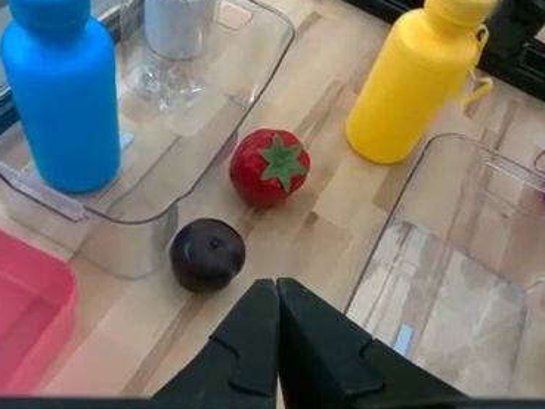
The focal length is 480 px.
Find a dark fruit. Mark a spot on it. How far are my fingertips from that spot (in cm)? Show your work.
Where the fingertips would meet: at (277, 296), depth ≈ 11.0 cm
Dark fruit: at (207, 247), depth ≈ 34.9 cm
Forward = object depth − fingertip depth = 34.9 − 11.0 = 23.9 cm
Right of the fingertips ≈ -2.8 cm
Down from the fingertips ≈ 0.6 cm
Total distance = √(forward² + right² + down²) = √(23.9² + (-2.8)² + 0.6²) = 24.1 cm
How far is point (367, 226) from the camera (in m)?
0.442
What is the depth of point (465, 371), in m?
0.381
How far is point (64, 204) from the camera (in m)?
0.302
